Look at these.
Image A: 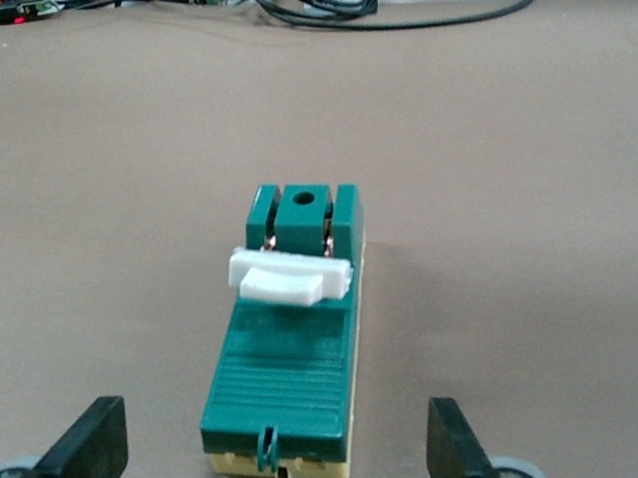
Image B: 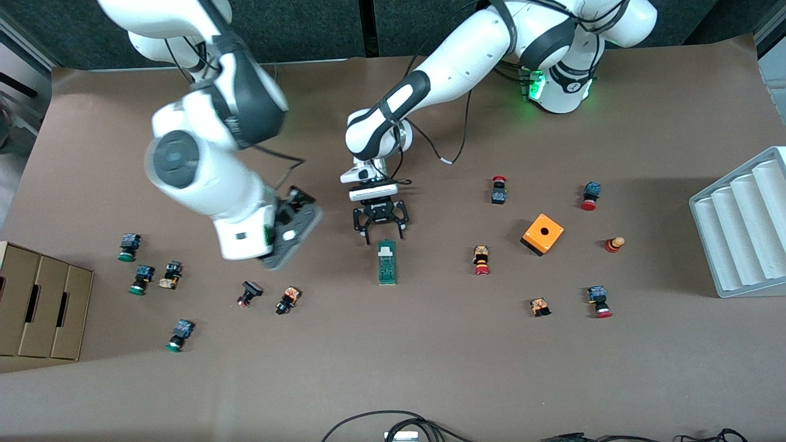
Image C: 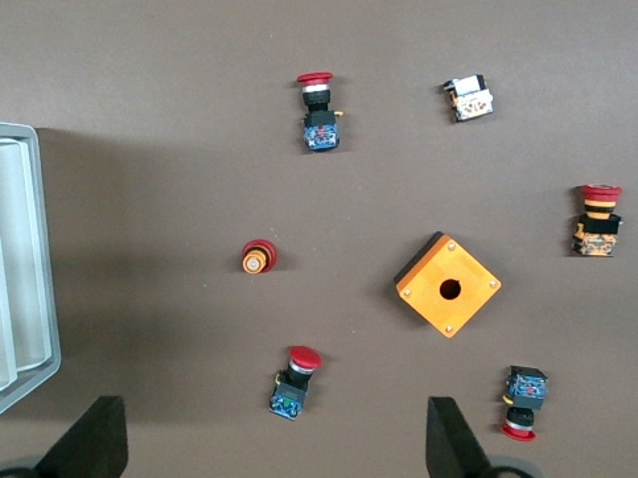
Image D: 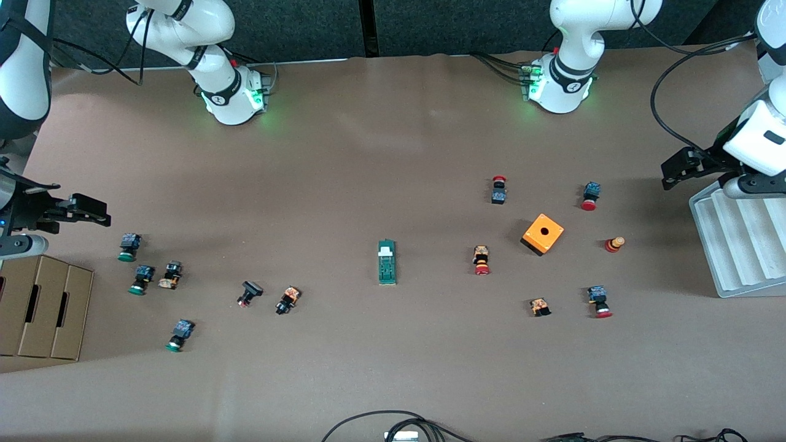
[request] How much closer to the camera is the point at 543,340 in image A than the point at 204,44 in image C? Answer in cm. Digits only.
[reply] 34.7
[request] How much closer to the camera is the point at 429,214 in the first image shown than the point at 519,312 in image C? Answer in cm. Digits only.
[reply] 31.5
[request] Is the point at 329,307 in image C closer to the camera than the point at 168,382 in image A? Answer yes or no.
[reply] no
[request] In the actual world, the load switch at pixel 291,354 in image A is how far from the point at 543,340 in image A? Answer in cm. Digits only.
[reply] 10.2
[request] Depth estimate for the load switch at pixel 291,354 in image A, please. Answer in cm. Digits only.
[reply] 16.7
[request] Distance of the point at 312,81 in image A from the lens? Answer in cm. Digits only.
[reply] 40.4
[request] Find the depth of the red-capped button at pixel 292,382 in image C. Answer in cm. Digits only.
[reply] 57.9
